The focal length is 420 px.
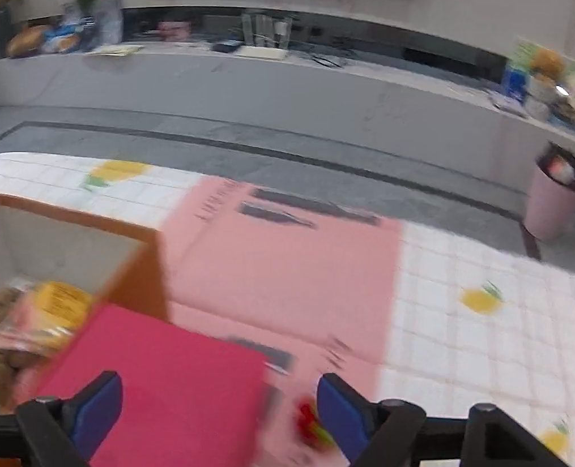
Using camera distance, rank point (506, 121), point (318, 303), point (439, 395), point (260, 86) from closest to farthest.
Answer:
point (439, 395)
point (318, 303)
point (506, 121)
point (260, 86)

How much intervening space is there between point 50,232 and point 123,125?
1559 millimetres

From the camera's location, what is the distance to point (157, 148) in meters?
1.588

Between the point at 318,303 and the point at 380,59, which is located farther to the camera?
the point at 380,59

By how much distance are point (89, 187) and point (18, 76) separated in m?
1.927

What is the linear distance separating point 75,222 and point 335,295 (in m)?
0.267

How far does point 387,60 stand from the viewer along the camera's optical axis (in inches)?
66.57

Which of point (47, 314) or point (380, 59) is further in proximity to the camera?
point (380, 59)

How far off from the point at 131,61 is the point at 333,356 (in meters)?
1.764

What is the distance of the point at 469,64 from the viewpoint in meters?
1.606

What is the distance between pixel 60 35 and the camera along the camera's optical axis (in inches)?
70.74

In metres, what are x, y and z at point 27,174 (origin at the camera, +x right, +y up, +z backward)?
(-0.418, 0.108, -0.597)

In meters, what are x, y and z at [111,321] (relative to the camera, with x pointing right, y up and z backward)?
(-0.106, -0.053, -0.238)

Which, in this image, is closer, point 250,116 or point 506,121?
point 506,121

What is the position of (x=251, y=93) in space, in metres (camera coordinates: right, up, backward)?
(-0.135, 0.579, -1.680)

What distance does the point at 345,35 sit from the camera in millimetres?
1691

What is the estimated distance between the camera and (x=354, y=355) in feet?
1.255

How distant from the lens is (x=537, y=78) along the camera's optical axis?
143.5 cm

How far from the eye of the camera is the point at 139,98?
5.956 feet

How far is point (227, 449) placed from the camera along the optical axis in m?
0.184

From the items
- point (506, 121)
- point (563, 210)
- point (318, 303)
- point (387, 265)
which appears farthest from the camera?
point (506, 121)

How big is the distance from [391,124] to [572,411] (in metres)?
1.395

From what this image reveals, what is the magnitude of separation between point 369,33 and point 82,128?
1331 millimetres
